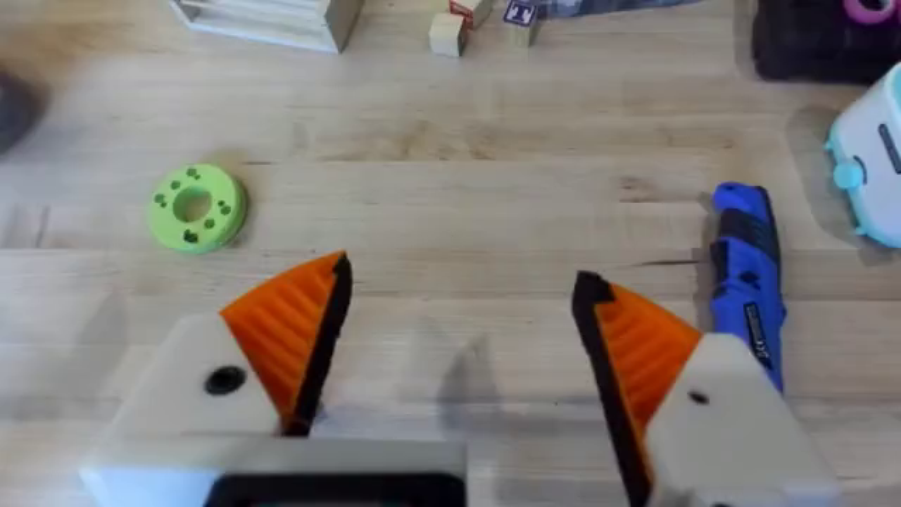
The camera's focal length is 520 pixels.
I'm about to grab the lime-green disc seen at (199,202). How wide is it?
Somewhere near 9.1 cm.
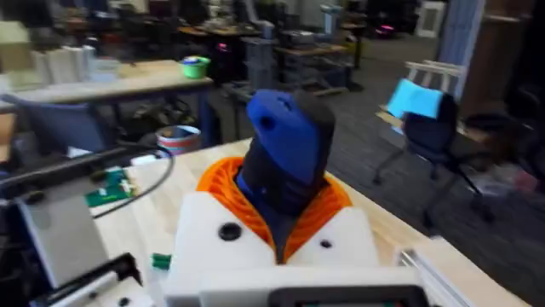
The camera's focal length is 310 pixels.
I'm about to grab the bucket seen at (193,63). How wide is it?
Somewhere near 18.9 cm.
